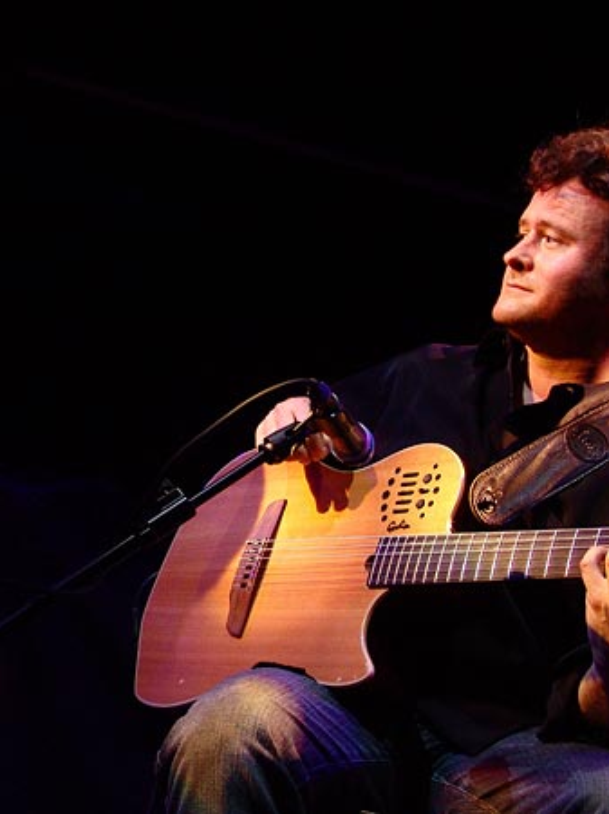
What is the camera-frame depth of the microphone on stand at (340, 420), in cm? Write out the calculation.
Opposite edges: (320, 379), (352, 469)
Actual size across the view ≈ 21.1 cm
Size in the image = √((352 − 320)² + (469 − 379)²) = 96 px
Focal length ≈ 1120 px
Distance = focal length × actual size / size in the image = 1120 × 21.1 / 96 = 246.2 cm
